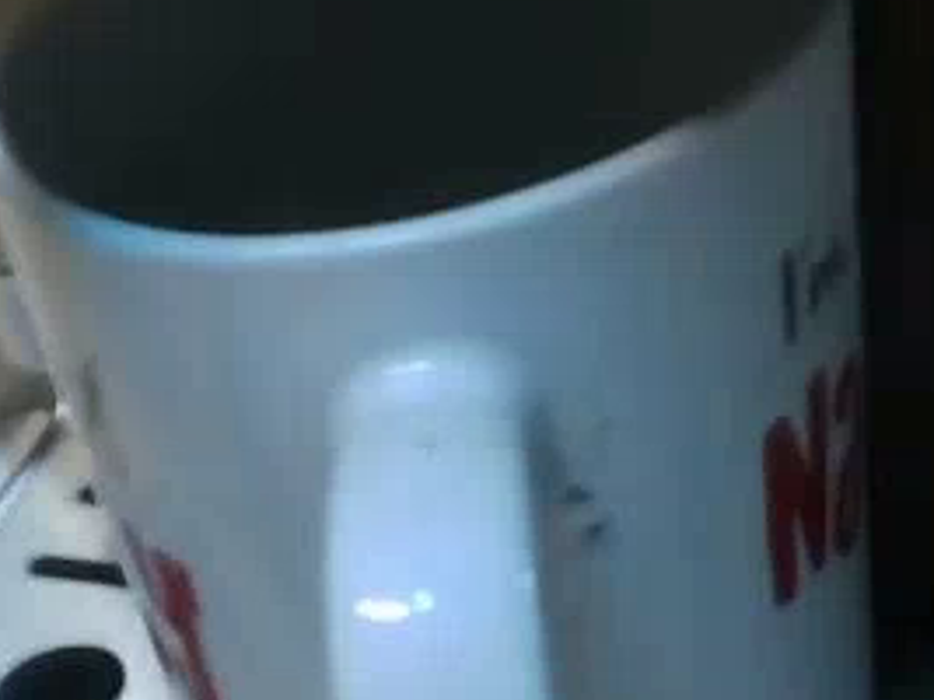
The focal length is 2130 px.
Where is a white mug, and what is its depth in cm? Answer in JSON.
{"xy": [435, 260], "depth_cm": 16.7}
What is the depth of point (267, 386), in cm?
17.7
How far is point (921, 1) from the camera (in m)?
0.227
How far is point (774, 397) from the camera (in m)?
0.189
